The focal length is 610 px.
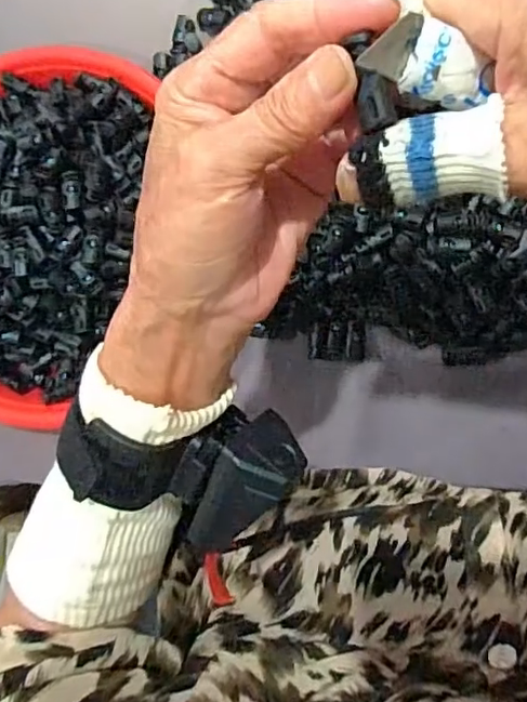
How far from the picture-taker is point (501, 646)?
29.7 cm

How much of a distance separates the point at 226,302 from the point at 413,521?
0.746 feet

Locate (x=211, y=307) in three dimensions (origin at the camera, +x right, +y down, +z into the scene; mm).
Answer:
(-18, -16, 217)

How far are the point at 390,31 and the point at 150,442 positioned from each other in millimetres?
170

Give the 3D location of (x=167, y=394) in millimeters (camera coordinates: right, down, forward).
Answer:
(-37, 16, 244)

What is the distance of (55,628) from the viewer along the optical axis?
29.0 centimetres

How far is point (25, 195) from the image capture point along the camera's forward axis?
414 millimetres

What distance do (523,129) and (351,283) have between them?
241mm

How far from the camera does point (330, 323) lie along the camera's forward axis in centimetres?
41.2

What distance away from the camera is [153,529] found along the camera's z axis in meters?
0.296

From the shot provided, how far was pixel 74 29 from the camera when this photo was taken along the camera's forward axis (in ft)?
1.617

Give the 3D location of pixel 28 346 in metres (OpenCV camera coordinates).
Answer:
(-0.162, -0.004, 0.434)

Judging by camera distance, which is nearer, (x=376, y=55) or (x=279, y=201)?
(x=376, y=55)

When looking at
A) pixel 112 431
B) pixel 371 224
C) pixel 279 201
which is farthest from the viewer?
pixel 371 224

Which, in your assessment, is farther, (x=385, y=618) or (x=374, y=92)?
(x=385, y=618)

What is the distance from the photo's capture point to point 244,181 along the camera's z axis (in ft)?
0.603

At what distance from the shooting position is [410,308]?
40.0 cm

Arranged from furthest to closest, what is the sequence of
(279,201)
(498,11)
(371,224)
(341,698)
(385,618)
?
1. (371,224)
2. (385,618)
3. (341,698)
4. (279,201)
5. (498,11)

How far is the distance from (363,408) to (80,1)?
39.7 cm

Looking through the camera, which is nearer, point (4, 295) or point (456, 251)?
point (456, 251)

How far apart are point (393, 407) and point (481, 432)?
0.060 m

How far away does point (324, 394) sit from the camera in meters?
0.431

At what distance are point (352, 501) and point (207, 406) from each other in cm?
20.1
